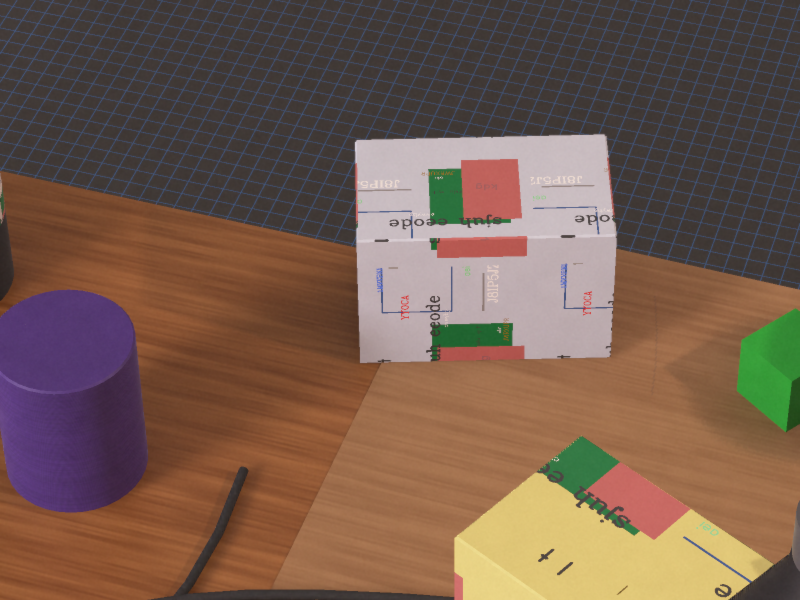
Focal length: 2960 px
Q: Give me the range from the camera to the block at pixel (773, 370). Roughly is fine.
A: 1.3 meters
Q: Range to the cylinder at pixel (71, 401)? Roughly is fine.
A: 1.2 meters
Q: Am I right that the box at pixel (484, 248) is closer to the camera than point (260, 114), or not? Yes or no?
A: yes
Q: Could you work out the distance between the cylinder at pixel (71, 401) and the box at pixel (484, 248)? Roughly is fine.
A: 0.2 meters
